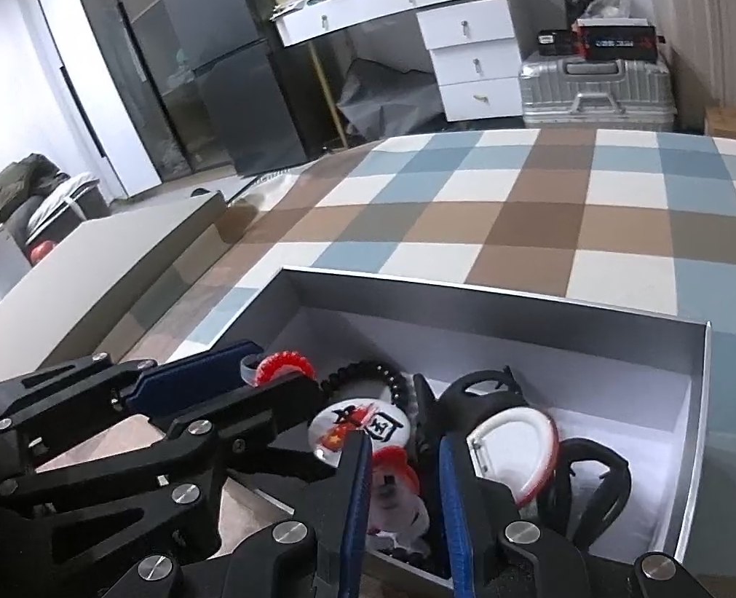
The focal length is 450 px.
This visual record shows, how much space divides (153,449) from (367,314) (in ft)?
0.384

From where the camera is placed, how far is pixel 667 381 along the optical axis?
13.3 cm

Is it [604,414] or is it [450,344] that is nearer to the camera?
[604,414]

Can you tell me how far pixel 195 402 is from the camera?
0.156 meters

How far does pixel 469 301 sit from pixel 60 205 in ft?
5.818

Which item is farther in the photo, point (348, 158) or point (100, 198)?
point (100, 198)

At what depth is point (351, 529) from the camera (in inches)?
3.05

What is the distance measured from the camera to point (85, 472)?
0.095 m

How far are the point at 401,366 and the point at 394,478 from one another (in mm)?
95

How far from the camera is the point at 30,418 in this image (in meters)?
0.117

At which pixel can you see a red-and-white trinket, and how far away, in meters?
(392, 489), 0.119 meters

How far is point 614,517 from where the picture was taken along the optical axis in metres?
0.107

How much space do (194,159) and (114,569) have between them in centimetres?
277.2

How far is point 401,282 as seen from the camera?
17.9 centimetres

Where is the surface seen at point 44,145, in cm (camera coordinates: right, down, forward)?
(-235.2, -113.7, 247.6)

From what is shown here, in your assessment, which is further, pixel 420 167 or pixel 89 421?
pixel 420 167

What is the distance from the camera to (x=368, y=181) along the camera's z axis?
0.445 m

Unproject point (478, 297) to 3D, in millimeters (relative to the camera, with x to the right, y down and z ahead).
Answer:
(42, -1, 165)
